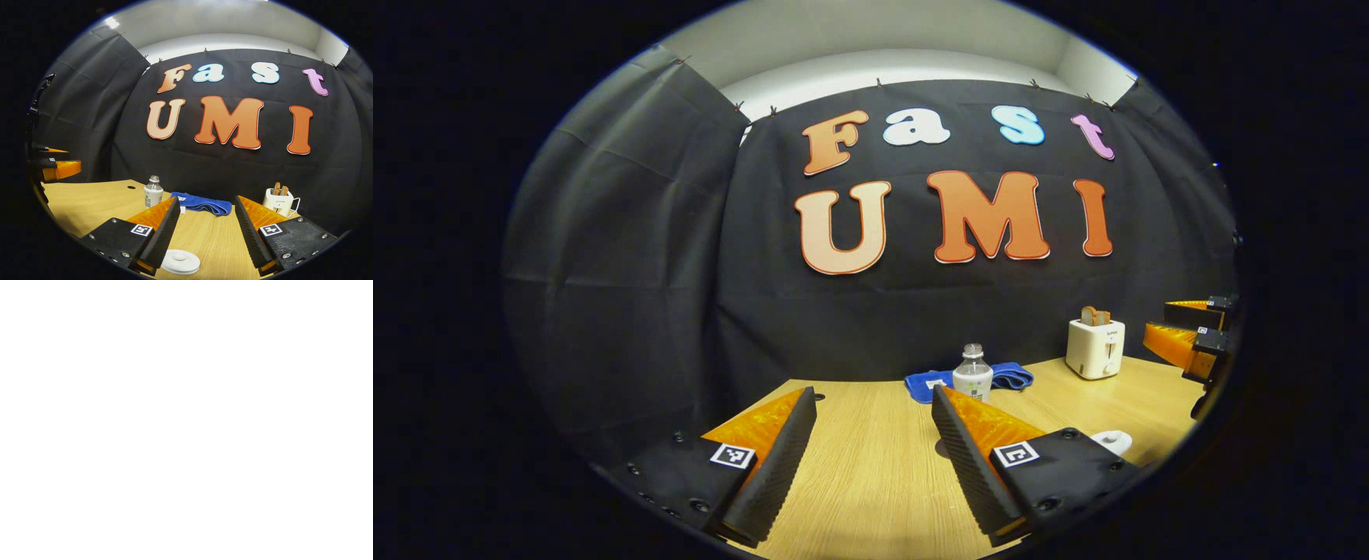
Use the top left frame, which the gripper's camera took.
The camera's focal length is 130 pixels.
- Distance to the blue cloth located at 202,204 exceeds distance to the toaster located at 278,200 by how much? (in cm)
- 21.7cm
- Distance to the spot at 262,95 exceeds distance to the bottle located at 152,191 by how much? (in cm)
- 21.9cm
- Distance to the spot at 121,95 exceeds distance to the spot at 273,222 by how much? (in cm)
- 89.6cm
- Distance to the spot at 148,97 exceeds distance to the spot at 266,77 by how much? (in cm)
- 38.6cm
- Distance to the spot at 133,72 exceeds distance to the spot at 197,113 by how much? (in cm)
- 30.3cm
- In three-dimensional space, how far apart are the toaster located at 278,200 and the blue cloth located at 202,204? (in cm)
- 34.5cm
